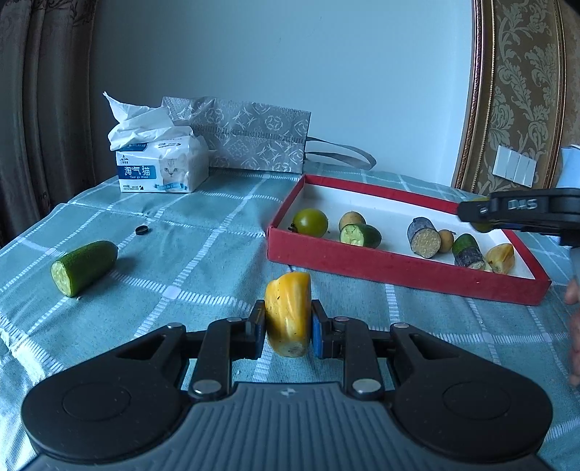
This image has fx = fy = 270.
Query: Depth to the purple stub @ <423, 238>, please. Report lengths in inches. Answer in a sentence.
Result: The purple stub @ <423, 238> sits about 10.6in away.
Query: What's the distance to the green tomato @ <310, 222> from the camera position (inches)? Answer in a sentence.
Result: It's about 10.6in away.
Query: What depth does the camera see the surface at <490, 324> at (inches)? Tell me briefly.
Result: Roughly 7.4in from the viewpoint.
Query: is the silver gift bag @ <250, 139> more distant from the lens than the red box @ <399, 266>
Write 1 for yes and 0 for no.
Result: 1
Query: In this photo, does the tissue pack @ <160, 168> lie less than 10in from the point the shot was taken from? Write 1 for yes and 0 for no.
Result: 0
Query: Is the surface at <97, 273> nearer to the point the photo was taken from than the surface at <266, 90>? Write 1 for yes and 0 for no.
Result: 1
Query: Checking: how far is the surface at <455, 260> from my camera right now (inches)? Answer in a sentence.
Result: The depth is 9.9in.
